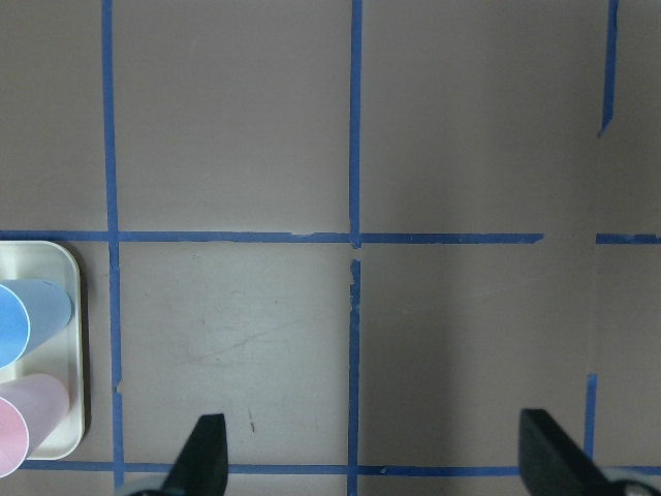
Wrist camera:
depth of the surface at (234,67) (centimeters): 46.3
estimated depth of the surface at (329,42) (centimeters): 46.0
the surface at (26,352) depth from viewpoint (centimeters): 40.6
the surface at (525,172) z-depth (centimeters): 46.8
the surface at (380,307) depth (from camera) (centimeters): 47.9
depth at the surface at (528,231) (centimeters): 47.2
